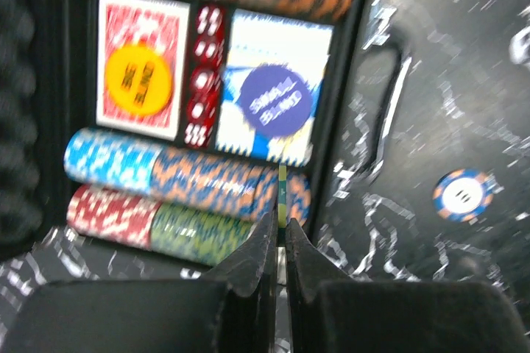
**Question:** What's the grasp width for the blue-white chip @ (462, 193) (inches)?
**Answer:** I'd say 1.7 in.

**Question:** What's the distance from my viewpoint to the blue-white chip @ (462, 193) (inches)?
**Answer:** Somewhere near 9.4 in.

